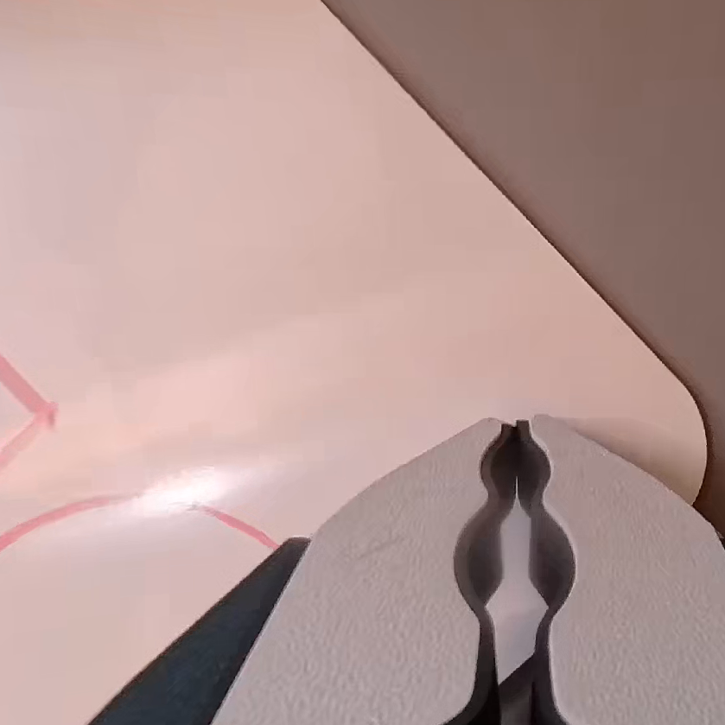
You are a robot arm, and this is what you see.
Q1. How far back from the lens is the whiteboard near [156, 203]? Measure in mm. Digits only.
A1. 179

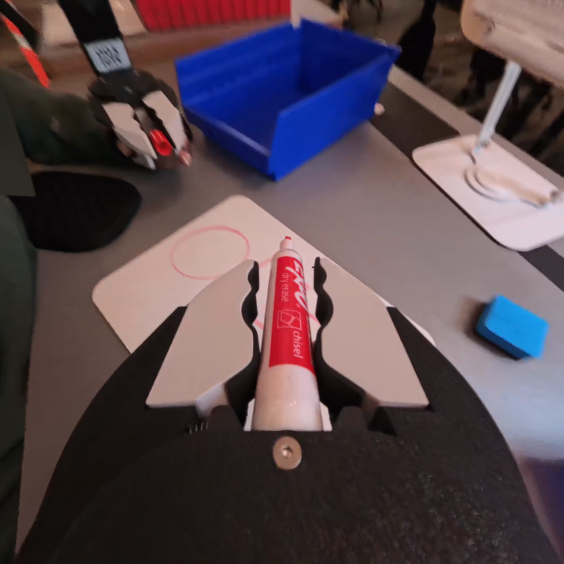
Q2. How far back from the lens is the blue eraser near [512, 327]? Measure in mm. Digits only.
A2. 245

